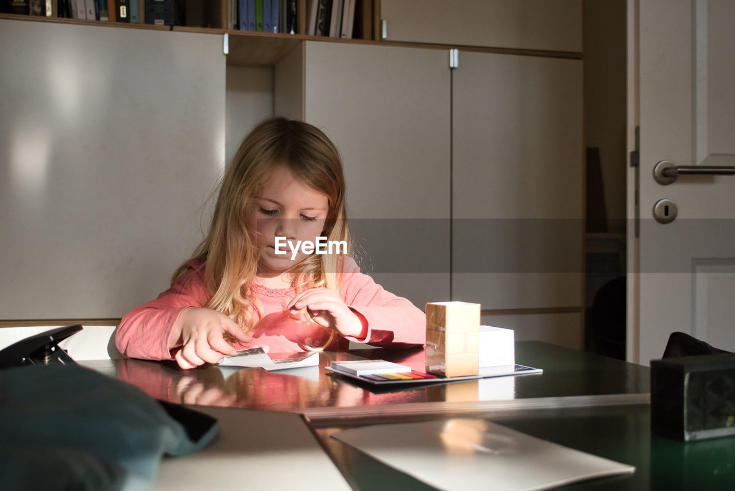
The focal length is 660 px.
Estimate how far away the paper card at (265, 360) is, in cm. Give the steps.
Opposite edges: (224, 356), (319, 363)
Real span ≈ 13.9 cm
Span in pixels = √((319 - 224)² + (363 - 356)²) = 95 px
Depth = focal length × real span / span in pixels = 660 × 13.9 / 95 = 96.6 cm
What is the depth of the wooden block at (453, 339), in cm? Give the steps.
Opposite edges: (453, 301), (453, 377)
Real span ≈ 9.6 cm
Span in pixels = 377 - 301 = 76 px
Depth = focal length × real span / span in pixels = 660 × 9.6 / 76 = 83.4 cm
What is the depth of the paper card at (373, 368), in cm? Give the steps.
Opposite edges: (332, 370), (409, 367)
Real span ≈ 10.4 cm
Span in pixels = √((409 - 332)² + (370 - 367)²) = 77 px
Depth = focal length × real span / span in pixels = 660 × 10.4 / 77 = 89.1 cm
